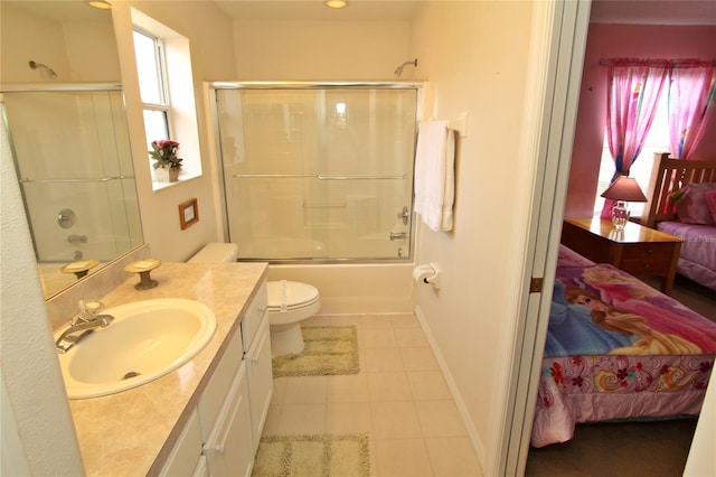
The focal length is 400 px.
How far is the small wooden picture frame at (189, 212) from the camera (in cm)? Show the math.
Edge pixels: (187, 200), (187, 228)
Real size: about 16.8 cm
Apparent size = 228 - 200 = 28 px
Distance = focal length * real size / apparent size = 400 * 16.8 / 28 = 240.0 cm
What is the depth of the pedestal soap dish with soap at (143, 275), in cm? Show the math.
Edge pixels: (125, 267), (158, 267)
Real size: about 13.4 cm
Apparent size = 158 - 125 = 33 px
Distance = focal length * real size / apparent size = 400 * 13.4 / 33 = 162.4 cm
